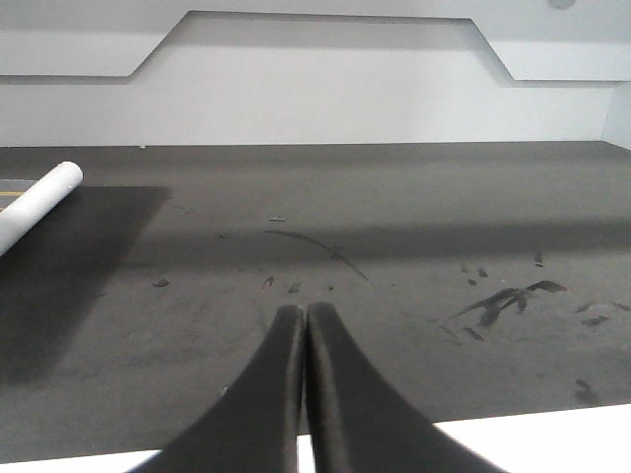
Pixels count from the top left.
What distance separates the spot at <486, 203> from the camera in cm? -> 69.8 cm
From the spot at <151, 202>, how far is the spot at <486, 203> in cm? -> 47.1 cm
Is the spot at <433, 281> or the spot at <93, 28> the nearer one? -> the spot at <433, 281>
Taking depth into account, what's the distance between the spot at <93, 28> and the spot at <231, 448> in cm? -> 91.1 cm
